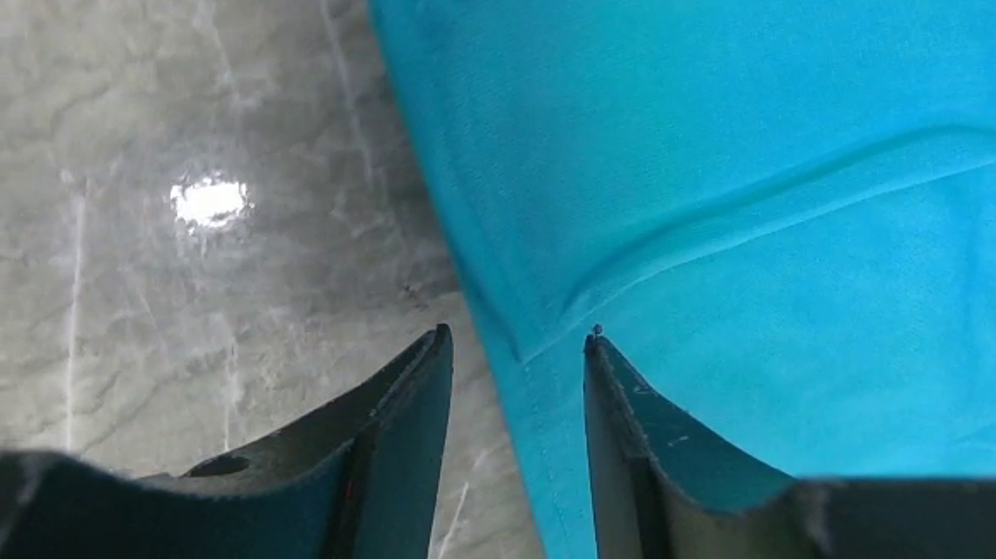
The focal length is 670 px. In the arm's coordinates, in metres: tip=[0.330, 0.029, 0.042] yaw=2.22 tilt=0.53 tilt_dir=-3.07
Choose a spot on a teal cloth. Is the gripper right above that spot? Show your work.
Teal cloth: at (752, 120)
Spot straight below the gripper: (488, 291)
Offset right in the picture ≈ 0.072 m
Offset up in the picture ≈ 0.041 m
Picture right, in the arm's axes = (cos(yaw), sin(yaw)) = (cos(2.22), sin(2.22)) = (-0.605, 0.797)
Picture up, in the arm's axes = (-sin(yaw), cos(yaw)) = (-0.797, -0.605)
Move = offset right × picture right + offset up × picture up = 0.072 × (-0.605, 0.797) + 0.041 × (-0.797, -0.605) = (-0.076, 0.033) m
New position = tip + move = (0.330, 0.029) + (-0.076, 0.033) = (0.254, 0.062) m
Distance to move = √((-0.076)² + 0.033²) = 0.083 m
Lined up (within 0.02 m)? 0.083 ≥ 0.02, so no
